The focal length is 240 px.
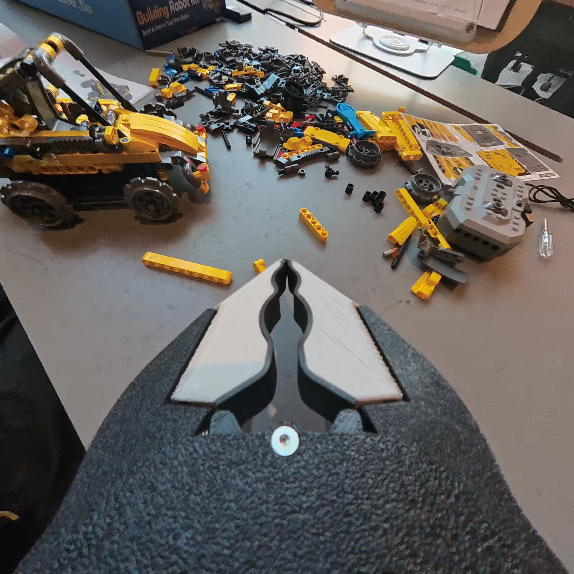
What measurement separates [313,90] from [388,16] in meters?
0.186

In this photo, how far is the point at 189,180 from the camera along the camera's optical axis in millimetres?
206

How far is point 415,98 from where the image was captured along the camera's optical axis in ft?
1.288

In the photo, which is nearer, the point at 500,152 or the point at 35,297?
the point at 35,297

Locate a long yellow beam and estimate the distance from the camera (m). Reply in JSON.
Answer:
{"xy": [186, 268], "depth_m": 0.186}

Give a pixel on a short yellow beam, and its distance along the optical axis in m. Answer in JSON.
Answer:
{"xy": [313, 220], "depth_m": 0.224}

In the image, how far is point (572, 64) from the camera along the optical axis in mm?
1151

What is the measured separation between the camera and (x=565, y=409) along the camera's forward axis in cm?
16.8

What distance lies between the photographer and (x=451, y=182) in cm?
27.6

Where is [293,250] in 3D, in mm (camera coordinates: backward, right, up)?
(-215, 6, 33)

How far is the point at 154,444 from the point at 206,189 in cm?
20.8

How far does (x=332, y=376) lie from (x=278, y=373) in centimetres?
9.9

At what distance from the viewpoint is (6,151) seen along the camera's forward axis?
163mm

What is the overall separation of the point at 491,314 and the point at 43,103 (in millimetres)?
382

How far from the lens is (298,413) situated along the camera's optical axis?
0.495 feet

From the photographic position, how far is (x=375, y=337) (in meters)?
0.083

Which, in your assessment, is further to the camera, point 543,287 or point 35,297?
point 543,287

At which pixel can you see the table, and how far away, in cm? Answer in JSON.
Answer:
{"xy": [124, 310], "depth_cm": 17.2}

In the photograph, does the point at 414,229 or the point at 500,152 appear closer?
the point at 414,229

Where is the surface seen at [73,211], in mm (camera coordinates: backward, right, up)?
(-194, -172, 61)
